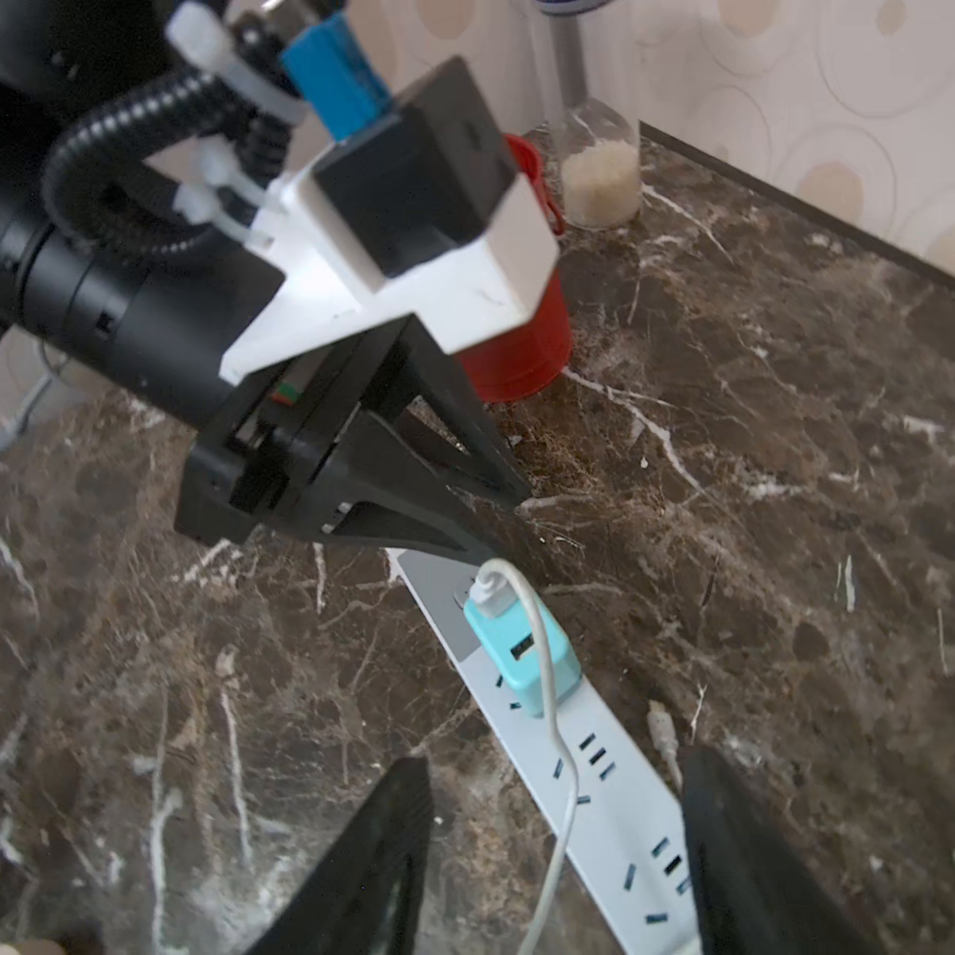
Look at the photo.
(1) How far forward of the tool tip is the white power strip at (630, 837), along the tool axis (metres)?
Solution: Around 0.058 metres
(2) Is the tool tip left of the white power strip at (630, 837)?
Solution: Yep
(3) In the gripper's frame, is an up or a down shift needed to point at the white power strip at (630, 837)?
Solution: Down
